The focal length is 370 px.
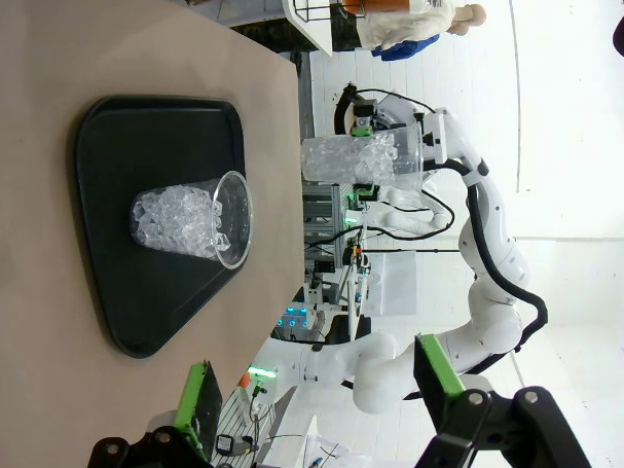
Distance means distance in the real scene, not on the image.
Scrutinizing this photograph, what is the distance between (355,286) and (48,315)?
7.717ft

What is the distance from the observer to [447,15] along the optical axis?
6.265ft

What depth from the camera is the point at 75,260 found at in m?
0.28

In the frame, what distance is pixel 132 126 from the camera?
336mm

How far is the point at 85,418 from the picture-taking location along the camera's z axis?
27.9cm

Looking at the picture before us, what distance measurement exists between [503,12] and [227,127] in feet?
12.15

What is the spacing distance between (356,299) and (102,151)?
225.8cm

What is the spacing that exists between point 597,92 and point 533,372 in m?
2.87

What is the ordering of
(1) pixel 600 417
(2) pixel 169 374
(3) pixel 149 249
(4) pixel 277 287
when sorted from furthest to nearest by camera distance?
(1) pixel 600 417 > (4) pixel 277 287 > (2) pixel 169 374 > (3) pixel 149 249

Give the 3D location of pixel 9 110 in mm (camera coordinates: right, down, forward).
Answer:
(-225, -95, 199)

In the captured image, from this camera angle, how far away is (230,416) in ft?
2.76

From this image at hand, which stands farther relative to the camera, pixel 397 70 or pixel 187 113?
pixel 397 70

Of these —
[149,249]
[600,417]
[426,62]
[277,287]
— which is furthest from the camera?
[426,62]

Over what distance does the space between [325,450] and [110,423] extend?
3.602 feet

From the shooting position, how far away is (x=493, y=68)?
3.09 m

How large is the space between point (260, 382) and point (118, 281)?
2.205 ft

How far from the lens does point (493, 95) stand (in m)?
3.18

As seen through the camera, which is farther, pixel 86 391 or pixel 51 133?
pixel 86 391

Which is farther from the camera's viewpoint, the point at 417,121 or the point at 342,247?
the point at 342,247

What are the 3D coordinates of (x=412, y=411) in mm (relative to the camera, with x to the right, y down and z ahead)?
(800, 1404, 2632)

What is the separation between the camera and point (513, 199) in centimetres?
336.7

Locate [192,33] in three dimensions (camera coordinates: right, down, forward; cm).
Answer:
(-15.5, -26.3, 41.9)

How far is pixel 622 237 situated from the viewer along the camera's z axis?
120.34 inches
